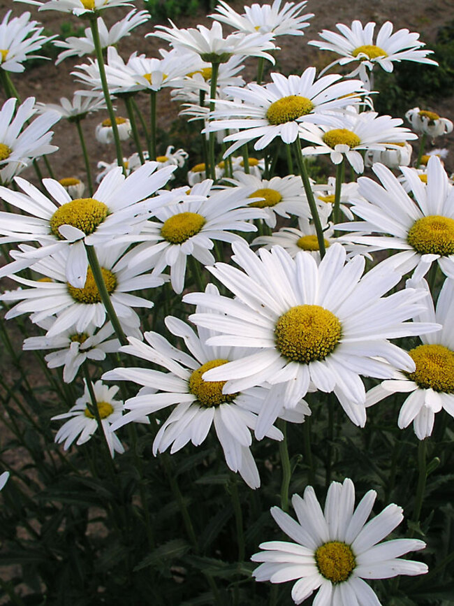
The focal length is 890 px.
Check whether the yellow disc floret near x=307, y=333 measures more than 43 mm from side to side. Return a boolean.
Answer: false
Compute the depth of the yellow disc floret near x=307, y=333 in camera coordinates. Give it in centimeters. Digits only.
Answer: 33.0
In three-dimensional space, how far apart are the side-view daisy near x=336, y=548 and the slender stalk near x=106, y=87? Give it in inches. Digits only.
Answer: 9.8
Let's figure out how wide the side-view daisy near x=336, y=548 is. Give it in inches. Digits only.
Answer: 2.7
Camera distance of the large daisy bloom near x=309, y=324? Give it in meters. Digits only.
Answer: 0.333
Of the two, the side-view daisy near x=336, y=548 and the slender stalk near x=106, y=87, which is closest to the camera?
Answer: side-view daisy
